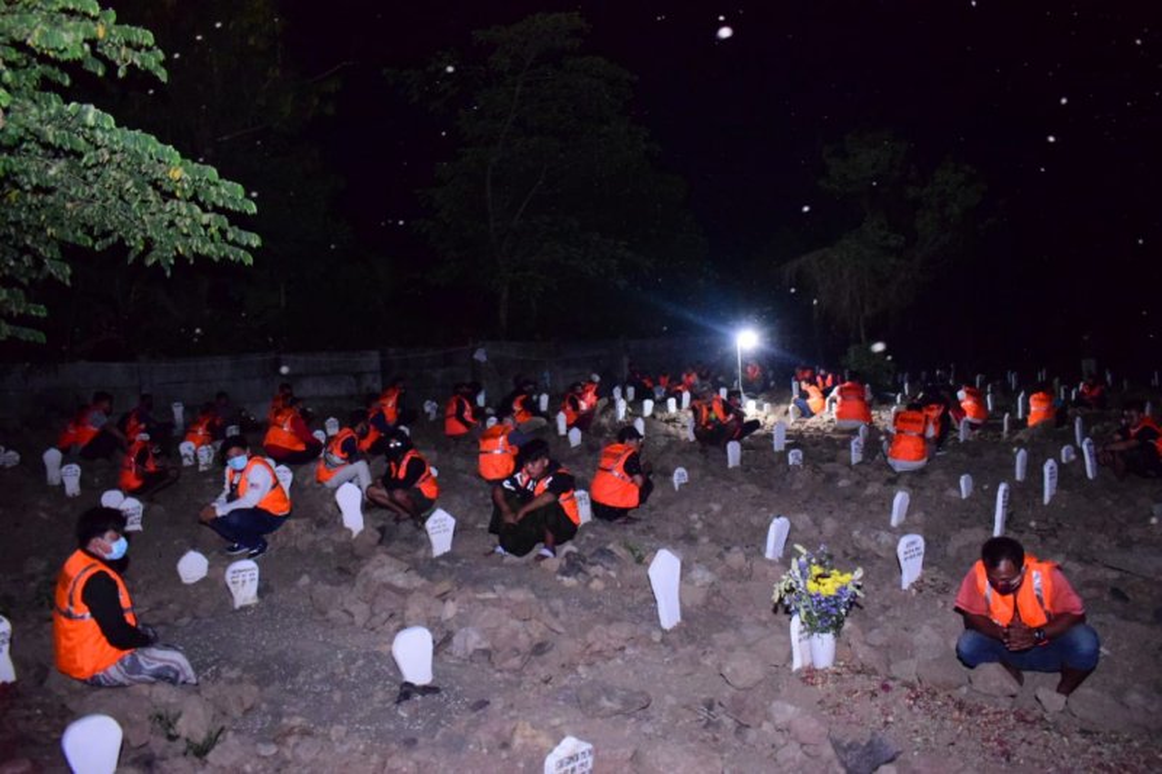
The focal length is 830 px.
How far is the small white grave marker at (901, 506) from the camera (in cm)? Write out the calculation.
Opposite edges: (903, 489), (896, 528)
Actual size across the line of sight ≈ 40.9 cm
Size in pixels = √((903 - 896)² + (528 - 489)²) = 40 px
Depth = focal length × actual size / size in pixels = 830 × 40.9 / 40 = 848.7 cm
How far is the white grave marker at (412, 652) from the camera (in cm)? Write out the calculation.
Opposite edges: (414, 625), (414, 685)
Actual size across the line of sight ≈ 39.2 cm
Size in pixels = 685 - 625 = 60 px
Depth = focal length × actual size / size in pixels = 830 × 39.2 / 60 = 542.3 cm
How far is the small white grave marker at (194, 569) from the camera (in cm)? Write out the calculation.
Opposite edges: (192, 549), (192, 584)
Actual size across the line of sight ≈ 31.5 cm
Size in pixels = 584 - 549 = 35 px
Depth = focal length × actual size / size in pixels = 830 × 31.5 / 35 = 747.0 cm
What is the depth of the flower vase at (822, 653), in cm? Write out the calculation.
Opposite edges: (822, 632), (822, 670)
Actual size across the line of sight ≈ 25.2 cm
Size in pixels = 670 - 632 = 38 px
Depth = focal length × actual size / size in pixels = 830 × 25.2 / 38 = 550.4 cm
